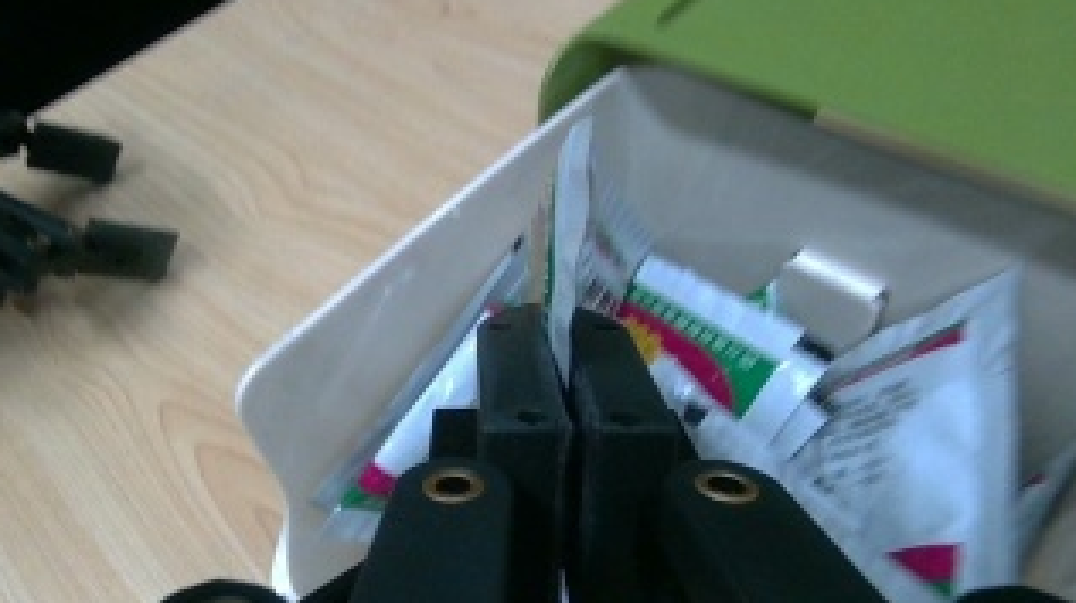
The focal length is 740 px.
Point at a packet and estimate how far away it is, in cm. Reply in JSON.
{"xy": [900, 478], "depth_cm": 14.9}
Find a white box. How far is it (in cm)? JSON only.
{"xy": [750, 189], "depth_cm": 18.7}
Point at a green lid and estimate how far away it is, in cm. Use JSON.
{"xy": [985, 42], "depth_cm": 16.1}
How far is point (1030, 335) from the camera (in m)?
0.15
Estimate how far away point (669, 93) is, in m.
0.18
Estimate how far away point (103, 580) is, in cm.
24.9
